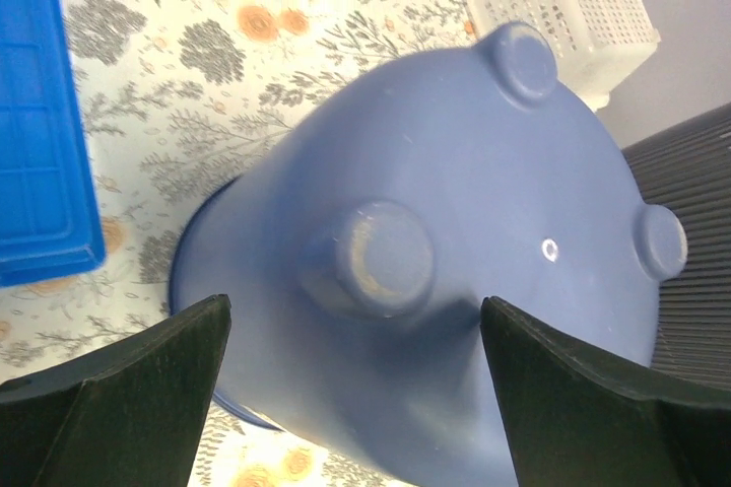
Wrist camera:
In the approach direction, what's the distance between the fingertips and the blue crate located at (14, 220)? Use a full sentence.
Only counting the approach direction, the blue crate located at (14, 220) is forward of the fingertip plane by 8.7 cm.
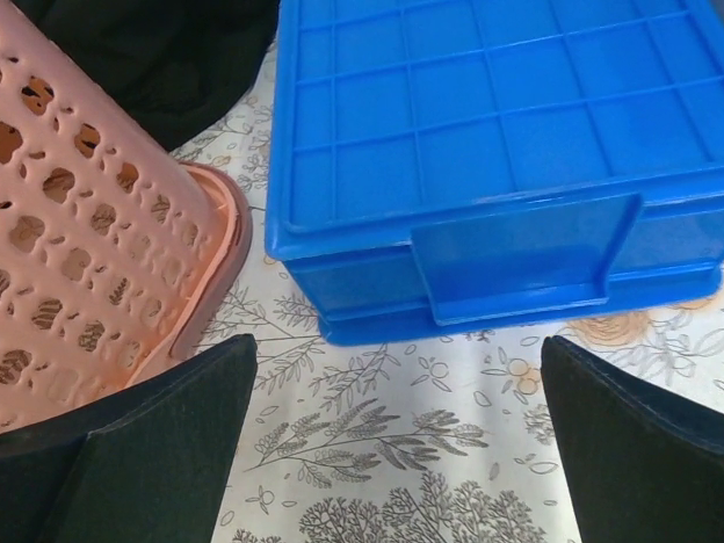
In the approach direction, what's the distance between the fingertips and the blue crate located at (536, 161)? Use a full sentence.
Only counting the approach direction, the blue crate located at (536, 161) is forward of the fingertip plane by 7.1 cm.
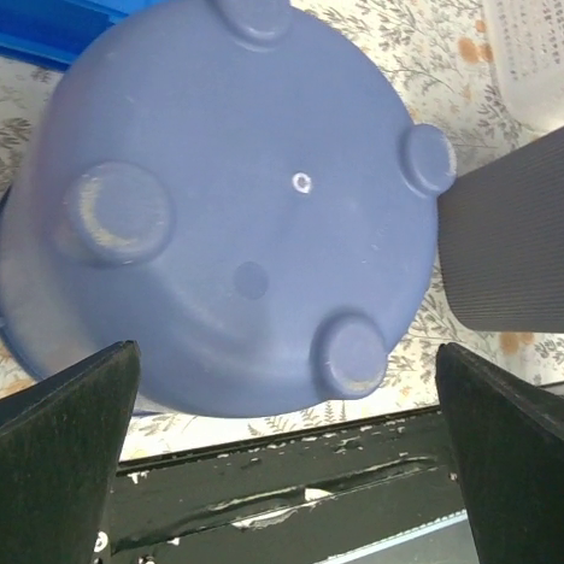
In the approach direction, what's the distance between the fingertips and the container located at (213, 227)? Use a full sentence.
Only counting the approach direction, the container located at (213, 227) is forward of the fingertip plane by 6.4 cm.
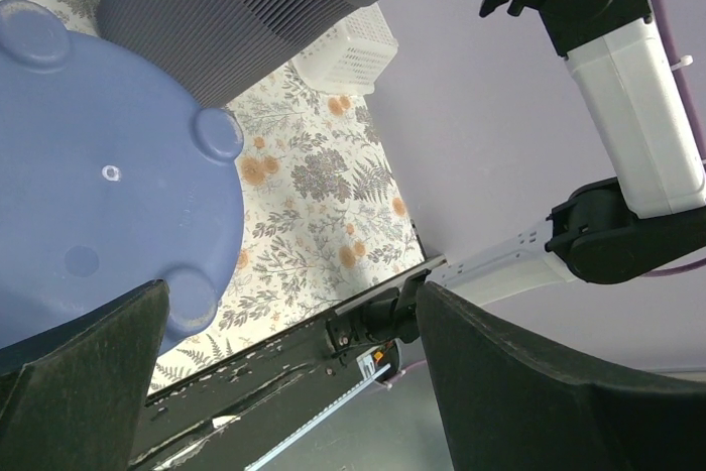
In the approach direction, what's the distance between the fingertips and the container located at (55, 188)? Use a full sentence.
Only counting the approach direction, the container located at (55, 188) is forward of the fingertip plane by 6.6 cm.
